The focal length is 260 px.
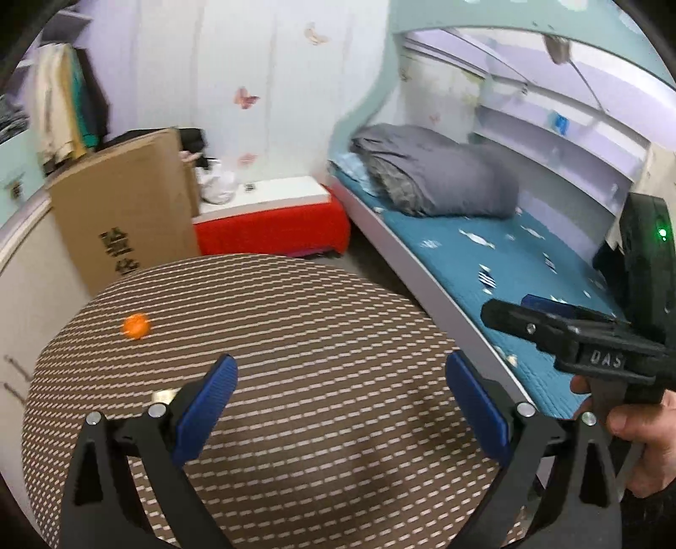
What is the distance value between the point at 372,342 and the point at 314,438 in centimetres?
11.4

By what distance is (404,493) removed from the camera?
0.484 ft

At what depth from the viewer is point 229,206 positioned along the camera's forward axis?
1.109 metres

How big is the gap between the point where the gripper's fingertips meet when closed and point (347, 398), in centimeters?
10.5

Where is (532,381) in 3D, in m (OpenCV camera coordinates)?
(0.510, 0.262, 0.512)

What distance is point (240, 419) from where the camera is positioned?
0.185 metres

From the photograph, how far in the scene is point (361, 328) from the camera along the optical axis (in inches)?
10.67

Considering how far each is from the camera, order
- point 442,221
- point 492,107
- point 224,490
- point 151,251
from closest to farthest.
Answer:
point 224,490 < point 151,251 < point 442,221 < point 492,107

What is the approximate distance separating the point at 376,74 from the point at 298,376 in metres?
1.608

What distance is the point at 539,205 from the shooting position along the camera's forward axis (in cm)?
130.9

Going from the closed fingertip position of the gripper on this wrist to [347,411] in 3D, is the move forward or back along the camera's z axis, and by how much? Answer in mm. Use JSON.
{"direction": "forward", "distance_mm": 71}

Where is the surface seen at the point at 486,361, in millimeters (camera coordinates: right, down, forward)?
(425, 230, 646)

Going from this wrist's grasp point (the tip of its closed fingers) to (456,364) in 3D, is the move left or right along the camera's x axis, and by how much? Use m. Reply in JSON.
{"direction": "right", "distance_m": 0.051}

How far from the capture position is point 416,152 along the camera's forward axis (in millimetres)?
1082

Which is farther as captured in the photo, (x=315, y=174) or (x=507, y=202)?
(x=315, y=174)

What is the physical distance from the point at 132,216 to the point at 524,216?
201.5 cm

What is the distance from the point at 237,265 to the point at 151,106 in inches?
49.88

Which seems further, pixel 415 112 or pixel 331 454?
pixel 415 112

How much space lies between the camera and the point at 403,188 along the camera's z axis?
100.7cm

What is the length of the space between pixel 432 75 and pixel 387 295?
67.89 inches

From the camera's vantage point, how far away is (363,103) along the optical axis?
1249 mm

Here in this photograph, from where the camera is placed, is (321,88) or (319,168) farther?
(319,168)

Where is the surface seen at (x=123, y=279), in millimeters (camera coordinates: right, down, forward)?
(-321, -4, 286)

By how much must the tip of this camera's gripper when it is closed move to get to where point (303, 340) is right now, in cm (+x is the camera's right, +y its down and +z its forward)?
(-3.6, 2.3, 12.3)

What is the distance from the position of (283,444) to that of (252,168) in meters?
1.441

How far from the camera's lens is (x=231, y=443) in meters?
0.167

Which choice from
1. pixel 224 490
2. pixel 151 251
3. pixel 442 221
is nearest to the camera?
pixel 224 490
